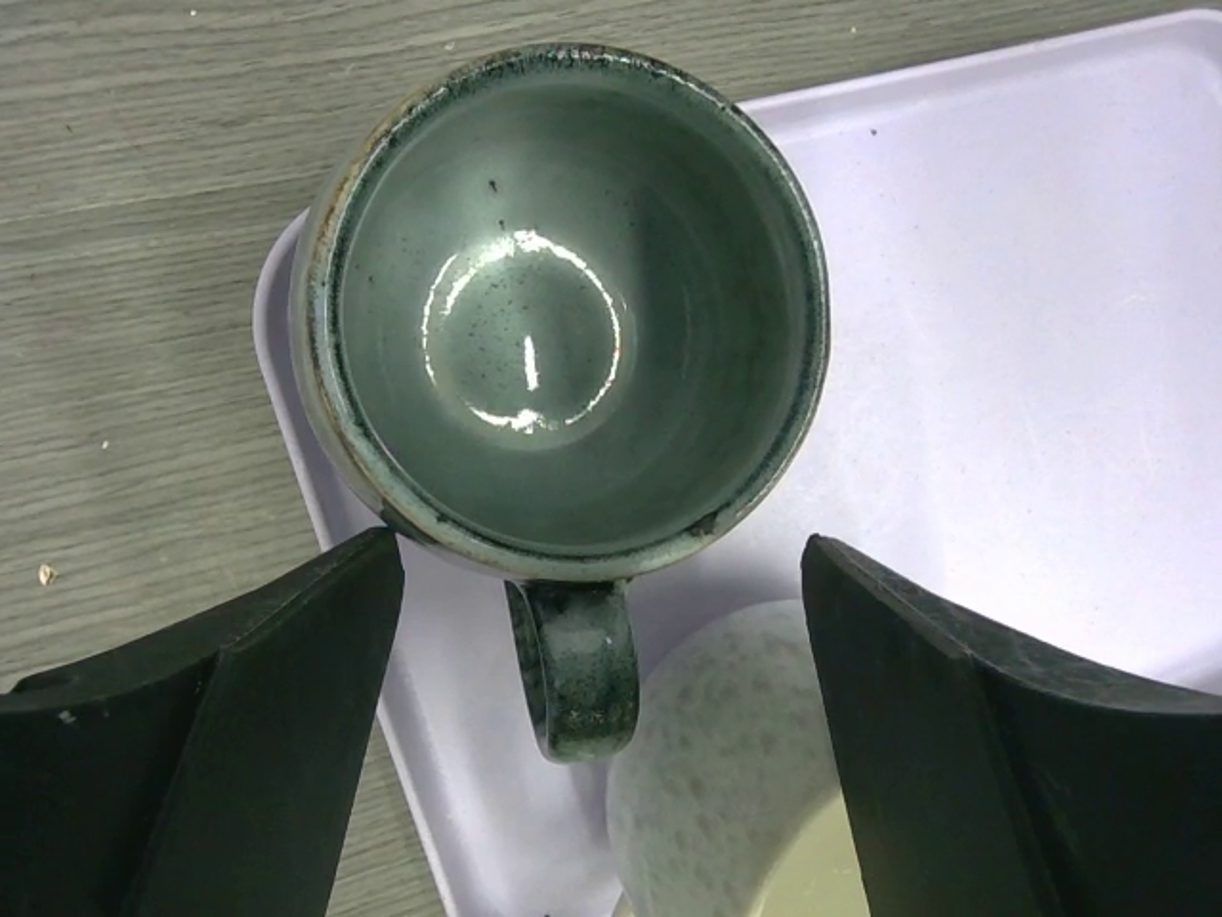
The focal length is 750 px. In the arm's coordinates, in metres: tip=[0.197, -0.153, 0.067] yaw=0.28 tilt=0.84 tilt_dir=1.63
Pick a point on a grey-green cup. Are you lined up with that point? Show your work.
Grey-green cup: pixel (562, 277)
Going straight down, the gripper lands at: (600, 546)
Error right in the picture: about -0.006 m
Error up in the picture: about 0.055 m
Picture right, in the arm's axes = (cos(yaw), sin(yaw)) = (cos(0.28), sin(0.28)) = (0.961, 0.276)
Picture up, in the arm's axes = (-sin(yaw), cos(yaw)) = (-0.276, 0.961)
Move = error right * picture right + error up * picture up = -0.006 * (0.961, 0.276) + 0.055 * (-0.276, 0.961) = (-0.021, 0.051) m
Target = tip + move = (0.197, -0.153) + (-0.021, 0.051) = (0.176, -0.102) m
Distance to move = sqrt((-0.021)^2 + 0.051^2) = 0.055 m
Lined up (within 0.02 m)? 0.055 >= 0.02, so no
